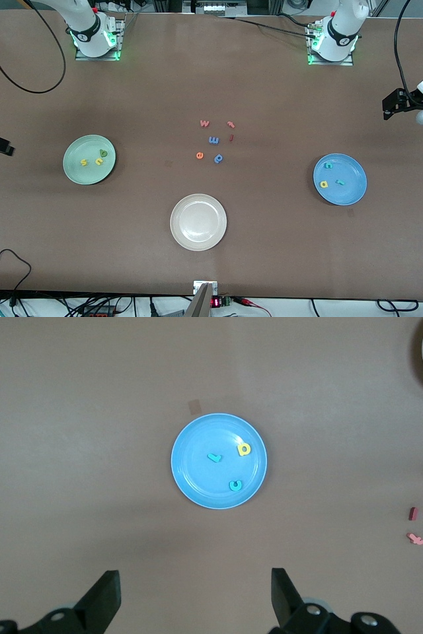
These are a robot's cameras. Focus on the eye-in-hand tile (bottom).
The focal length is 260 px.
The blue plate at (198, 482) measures 0.198 meters across.
